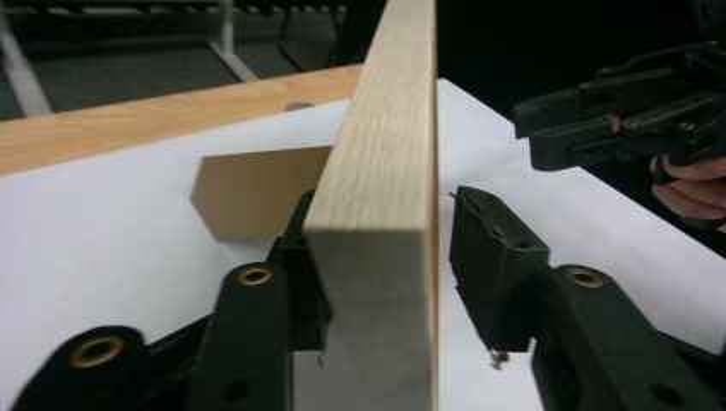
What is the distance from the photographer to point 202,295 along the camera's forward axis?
0.241 metres

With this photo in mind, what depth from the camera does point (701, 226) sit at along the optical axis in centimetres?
24.5

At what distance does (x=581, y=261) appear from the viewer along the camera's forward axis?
357 mm

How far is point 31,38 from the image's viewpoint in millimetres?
1452

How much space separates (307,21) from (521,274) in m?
2.558

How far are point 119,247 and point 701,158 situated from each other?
348mm

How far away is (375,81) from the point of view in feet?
0.367

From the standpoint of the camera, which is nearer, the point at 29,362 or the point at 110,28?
the point at 29,362

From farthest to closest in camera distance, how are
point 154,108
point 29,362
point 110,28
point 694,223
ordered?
point 110,28, point 154,108, point 694,223, point 29,362

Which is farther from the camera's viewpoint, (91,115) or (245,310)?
(91,115)

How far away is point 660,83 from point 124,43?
6.473ft

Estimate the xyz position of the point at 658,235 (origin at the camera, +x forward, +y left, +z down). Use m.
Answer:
(0.425, -0.340, 0.034)

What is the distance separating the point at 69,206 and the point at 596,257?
45.5 centimetres

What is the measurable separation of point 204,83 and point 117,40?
1.577 ft

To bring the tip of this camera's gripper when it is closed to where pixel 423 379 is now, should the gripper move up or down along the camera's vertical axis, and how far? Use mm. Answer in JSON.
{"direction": "down", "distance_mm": 37}

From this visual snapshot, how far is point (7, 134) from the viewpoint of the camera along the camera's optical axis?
32.0cm

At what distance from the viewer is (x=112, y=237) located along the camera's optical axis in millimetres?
253

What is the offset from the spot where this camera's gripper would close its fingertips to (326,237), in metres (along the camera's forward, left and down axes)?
(-0.046, 0.016, -0.002)

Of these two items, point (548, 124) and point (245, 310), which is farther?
point (548, 124)

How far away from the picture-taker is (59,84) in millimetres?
1318

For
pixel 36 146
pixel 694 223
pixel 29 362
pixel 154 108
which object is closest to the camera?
pixel 29 362

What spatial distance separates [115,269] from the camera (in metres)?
0.238

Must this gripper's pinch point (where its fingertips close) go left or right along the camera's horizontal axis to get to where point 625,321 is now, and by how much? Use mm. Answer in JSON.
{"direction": "right", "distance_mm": 32}

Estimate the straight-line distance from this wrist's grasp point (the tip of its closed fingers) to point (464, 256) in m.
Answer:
0.029

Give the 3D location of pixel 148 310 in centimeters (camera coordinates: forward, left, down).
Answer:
(22.5, 13.1, 6.4)

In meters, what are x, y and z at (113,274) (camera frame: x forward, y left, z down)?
(0.235, 0.159, 0.044)

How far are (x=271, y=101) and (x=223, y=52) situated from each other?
148.0 cm
